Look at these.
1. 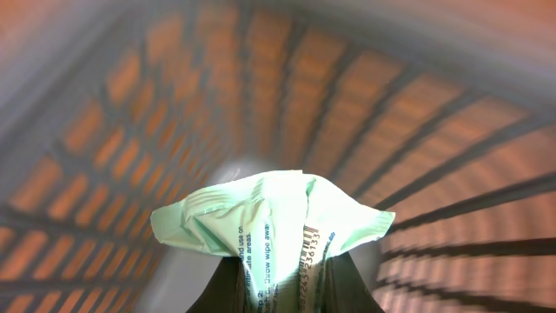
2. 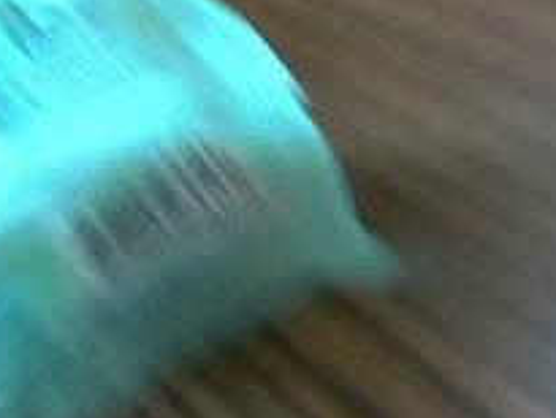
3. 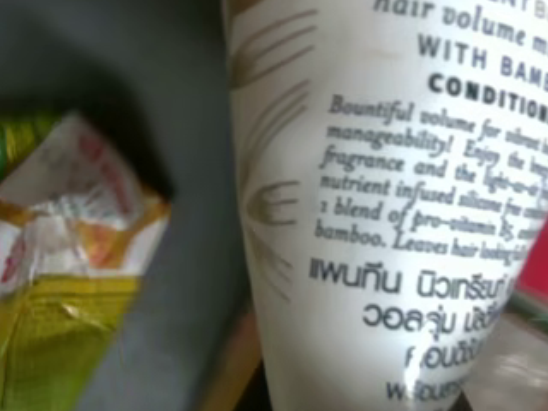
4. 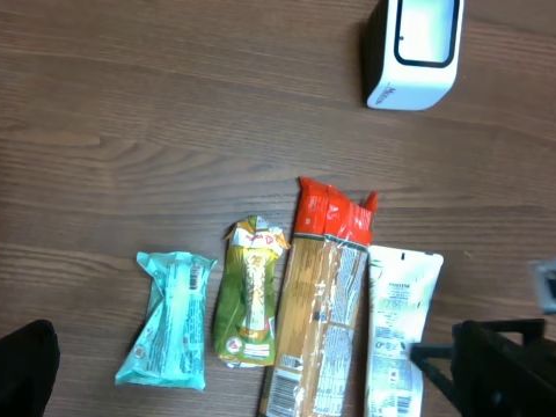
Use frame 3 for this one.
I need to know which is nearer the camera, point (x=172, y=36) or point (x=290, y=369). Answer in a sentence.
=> It looks like point (x=290, y=369) is nearer.
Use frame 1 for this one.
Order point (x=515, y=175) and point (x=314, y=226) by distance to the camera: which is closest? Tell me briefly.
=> point (x=314, y=226)
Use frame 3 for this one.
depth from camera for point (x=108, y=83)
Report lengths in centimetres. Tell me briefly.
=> Approximately 14.0 cm.
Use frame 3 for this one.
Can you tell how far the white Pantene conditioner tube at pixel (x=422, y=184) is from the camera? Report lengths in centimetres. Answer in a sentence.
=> That's 5.3 cm.
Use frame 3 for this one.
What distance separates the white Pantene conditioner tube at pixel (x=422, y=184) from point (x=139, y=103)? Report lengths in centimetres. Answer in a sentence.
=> My estimate is 10.4 cm.
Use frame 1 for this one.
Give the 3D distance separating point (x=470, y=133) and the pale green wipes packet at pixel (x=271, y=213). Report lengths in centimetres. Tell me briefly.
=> Estimated: 16.8 cm.
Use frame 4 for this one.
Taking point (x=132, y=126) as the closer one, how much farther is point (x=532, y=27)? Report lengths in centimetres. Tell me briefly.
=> Looks like 16.4 cm.
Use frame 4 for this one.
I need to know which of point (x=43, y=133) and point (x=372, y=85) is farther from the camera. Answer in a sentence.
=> Point (x=372, y=85) is further.
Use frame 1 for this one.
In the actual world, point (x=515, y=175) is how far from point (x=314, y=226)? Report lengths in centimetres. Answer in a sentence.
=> I get 17.5 cm.
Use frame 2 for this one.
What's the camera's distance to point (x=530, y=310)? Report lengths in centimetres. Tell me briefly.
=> 13.8 cm or so.
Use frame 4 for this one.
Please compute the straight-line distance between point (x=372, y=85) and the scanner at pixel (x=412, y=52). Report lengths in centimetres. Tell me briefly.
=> Close to 5.3 cm.
